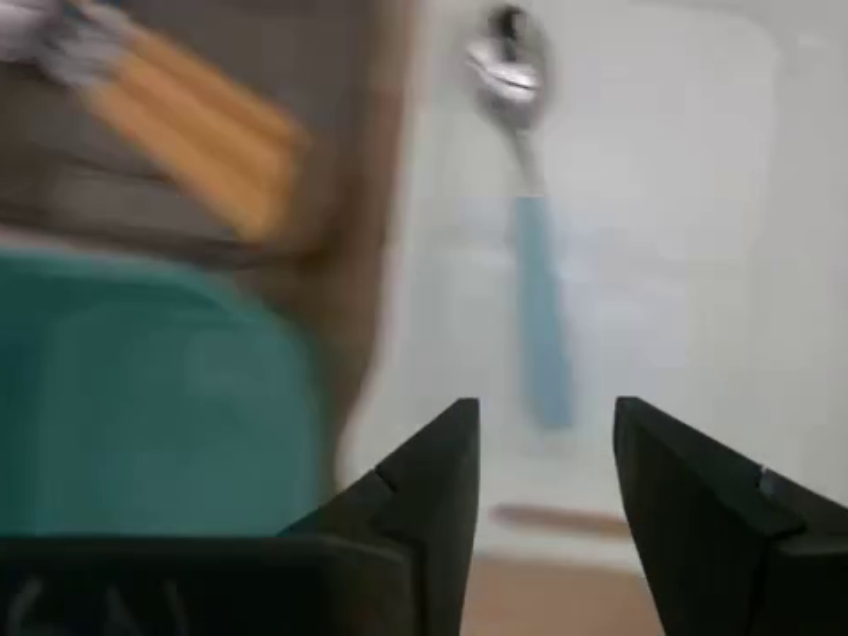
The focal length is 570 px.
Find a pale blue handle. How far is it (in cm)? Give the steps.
Location: (548, 380)
Endpoints: (534, 197), (550, 426)
Size in the image = √((550 - 534)² + (426 - 197)²) = 230 px
Physical size ≈ 9.0 cm
Depth = focal length × physical size / size in the image = 570 × 9.0 / 230 = 22.3 cm
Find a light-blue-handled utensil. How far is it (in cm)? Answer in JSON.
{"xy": [509, 60], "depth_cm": 21.0}
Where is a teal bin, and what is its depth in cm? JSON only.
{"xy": [124, 414], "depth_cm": 23.3}
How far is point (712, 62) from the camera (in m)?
0.218
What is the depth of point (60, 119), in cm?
23.2
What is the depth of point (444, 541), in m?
0.070
